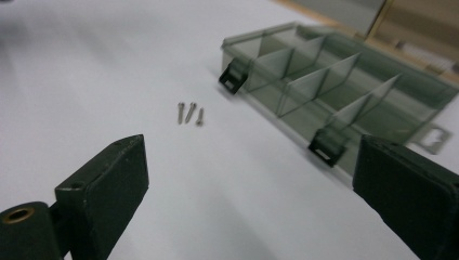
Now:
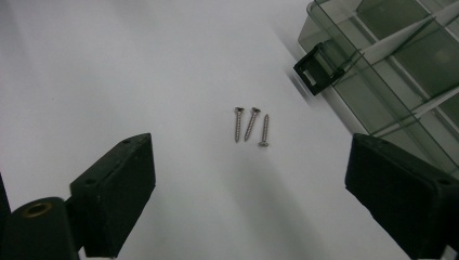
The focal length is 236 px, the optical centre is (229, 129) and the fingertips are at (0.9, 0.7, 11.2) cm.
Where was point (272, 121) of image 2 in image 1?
[206, 112]
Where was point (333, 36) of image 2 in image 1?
[237, 56]
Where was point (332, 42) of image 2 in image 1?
[236, 60]
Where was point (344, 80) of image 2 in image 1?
[258, 89]
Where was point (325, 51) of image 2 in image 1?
[234, 67]
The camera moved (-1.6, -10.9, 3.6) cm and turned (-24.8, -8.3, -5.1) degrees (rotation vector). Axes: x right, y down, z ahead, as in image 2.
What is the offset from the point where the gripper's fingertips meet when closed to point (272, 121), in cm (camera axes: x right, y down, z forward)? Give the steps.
In image 1: (206, 112)
Lens distortion: small
Corrected for the turn = (206, 112) rotated by (24.8, 8.3, 5.1) degrees = (247, -2)
Disparity in y = -2 - 121 = -123 px
Pixels from centre = -2 - 129 = -131 px
Depth = (focal length * move down - pixels from centre * move ahead) / disparity = (236 * (-10.9) - (-131) * 3.6) / (-123) = (-2572.4 - (-471.6)) / (-123) = -2100.8 / (-123) = 17.1 cm
Right of the camera = (x - centre x) * depth / focal length = (272 - 229) * 17.1 / 236 = 3.1 cm
Down from the camera = (y - centre y) * depth / focal length = (121 - 129) * 17.1 / 236 = -0.6 cm
From the fingertips = (right, down, depth) - fingertips = (3.1, -0.6, 17.1) - (0.9, 0.7, 11.2) = (2.2, -1.3, 5.9) cm
Between the fingers? no
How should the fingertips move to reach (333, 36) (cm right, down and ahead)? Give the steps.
In image 1: (237, 56)
Lens distortion: small
Corrected for the turn = (237, 56) rotated by (24.8, 8.3, 5.1) degrees = (294, -84)
Disparity in y = -84 - 36 = -120 px
Pixels from centre = -84 - 129 = -213 px
Depth = (focal length * move down - pixels from centre * move ahead) / disparity = (236 * (-10.9) - (-213) * 3.6) / (-120) = (-2572.4 - (-766.8)) / (-120) = -1805.6 / (-120) = 15.0 cm
Right of the camera = (x - centre x) * depth / focal length = (333 - 229) * 15.0 / 236 = 6.6 cm
Down from the camera = (y - centre y) * depth / focal length = (36 - 129) * 15.0 / 236 = -5.9 cm
From the fingertips = (right, down, depth) - fingertips = (6.6, -5.9, 15.0) - (0.9, 0.7, 11.2) = (5.7, -6.6, 3.8) cm
Between the fingers? no
